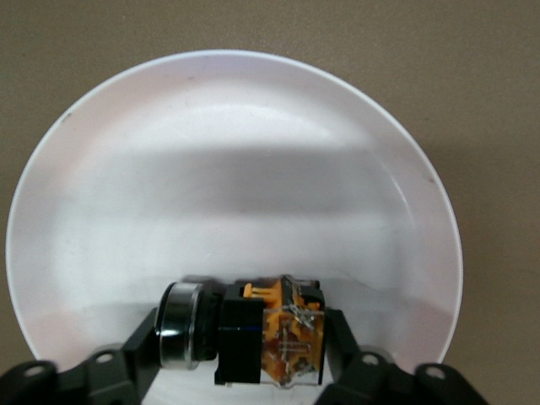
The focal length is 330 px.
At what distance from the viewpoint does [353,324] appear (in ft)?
0.497

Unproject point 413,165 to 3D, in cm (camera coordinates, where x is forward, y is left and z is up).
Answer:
(12.1, -5.2, 1.4)

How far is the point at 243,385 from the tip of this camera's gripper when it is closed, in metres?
0.031

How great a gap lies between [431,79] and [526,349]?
0.131 m

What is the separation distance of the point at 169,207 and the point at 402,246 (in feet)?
0.336

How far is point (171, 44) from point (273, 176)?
0.068 metres

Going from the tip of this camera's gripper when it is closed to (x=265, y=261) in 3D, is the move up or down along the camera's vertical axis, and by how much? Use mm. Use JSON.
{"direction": "up", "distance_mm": 34}

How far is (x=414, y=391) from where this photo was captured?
0.101 m

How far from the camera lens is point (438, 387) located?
9.5 centimetres

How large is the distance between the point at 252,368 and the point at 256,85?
109 millimetres

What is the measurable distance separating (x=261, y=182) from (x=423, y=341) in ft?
0.315

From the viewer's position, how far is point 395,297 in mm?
145

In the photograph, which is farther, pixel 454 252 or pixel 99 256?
pixel 99 256

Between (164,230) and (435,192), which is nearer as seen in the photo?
(435,192)

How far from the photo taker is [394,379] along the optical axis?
0.105 metres

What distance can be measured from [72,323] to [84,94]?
0.105 meters

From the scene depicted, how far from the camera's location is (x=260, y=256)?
0.483 ft

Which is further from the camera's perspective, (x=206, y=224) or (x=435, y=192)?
(x=206, y=224)

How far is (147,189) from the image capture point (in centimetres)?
14.2

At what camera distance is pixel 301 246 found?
145 millimetres

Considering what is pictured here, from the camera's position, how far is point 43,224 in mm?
138

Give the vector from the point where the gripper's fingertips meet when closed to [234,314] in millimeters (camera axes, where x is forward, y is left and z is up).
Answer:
(-38, 4, 17)

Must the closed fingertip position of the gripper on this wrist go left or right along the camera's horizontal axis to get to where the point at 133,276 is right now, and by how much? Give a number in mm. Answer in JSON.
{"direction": "left", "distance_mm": 54}

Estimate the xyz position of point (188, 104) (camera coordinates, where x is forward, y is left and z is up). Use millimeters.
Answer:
(131, 34, 40)

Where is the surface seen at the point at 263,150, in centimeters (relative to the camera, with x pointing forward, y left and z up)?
(13.6, 0.4, 2.2)
